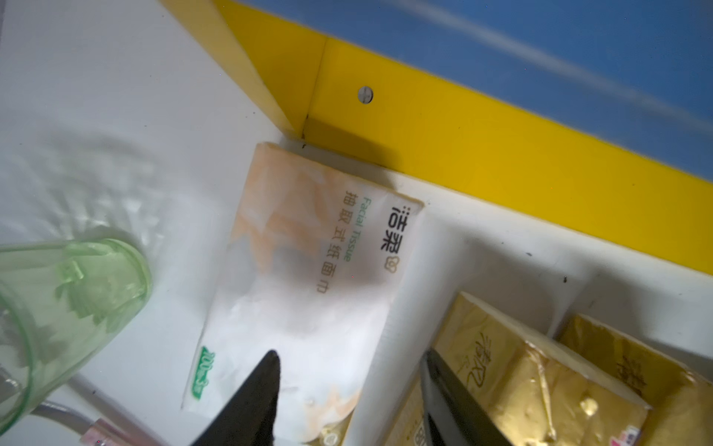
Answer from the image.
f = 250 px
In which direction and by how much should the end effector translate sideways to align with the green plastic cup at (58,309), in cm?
The side-to-side move that centers the gripper on the green plastic cup at (58,309) is 12 cm left.
